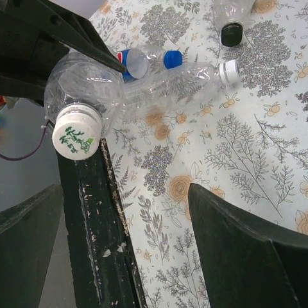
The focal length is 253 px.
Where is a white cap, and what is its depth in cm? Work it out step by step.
Position in the image: (230, 72)
Opposite edges: (226, 62), (232, 83)
Size in pixels = √((232 − 226)² + (83 − 62)²) = 22 px
Actual size ≈ 3.0 cm
Distance = focal length × actual size / size in pixels = 253 × 3.0 / 22 = 34.5 cm
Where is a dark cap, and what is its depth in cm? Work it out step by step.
Position in the image: (233, 34)
Opposite edges: (221, 34), (243, 34)
Size in pixels = 243 − 221 = 22 px
Actual size ≈ 3.0 cm
Distance = focal length × actual size / size in pixels = 253 × 3.0 / 22 = 34.5 cm
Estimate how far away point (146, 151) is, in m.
0.434
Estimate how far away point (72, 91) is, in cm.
18.4
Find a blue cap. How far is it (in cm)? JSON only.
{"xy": [173, 58], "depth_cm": 41.0}
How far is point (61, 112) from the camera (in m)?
0.168
